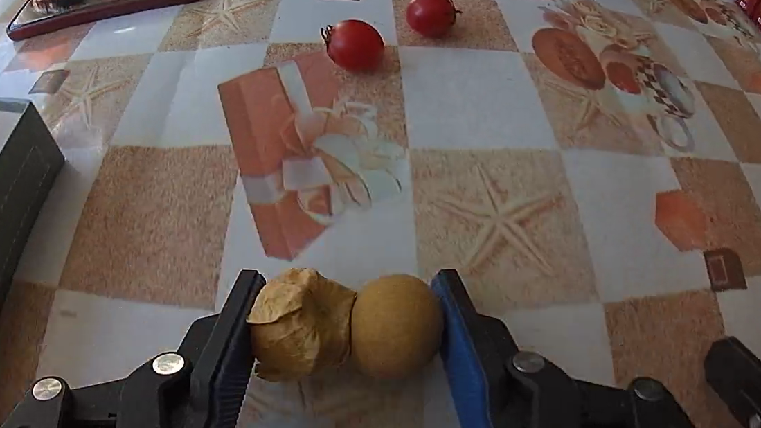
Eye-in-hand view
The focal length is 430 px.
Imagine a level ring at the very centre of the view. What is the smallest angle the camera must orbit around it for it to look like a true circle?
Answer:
Around 32°
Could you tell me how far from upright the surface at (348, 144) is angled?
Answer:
Around 90°
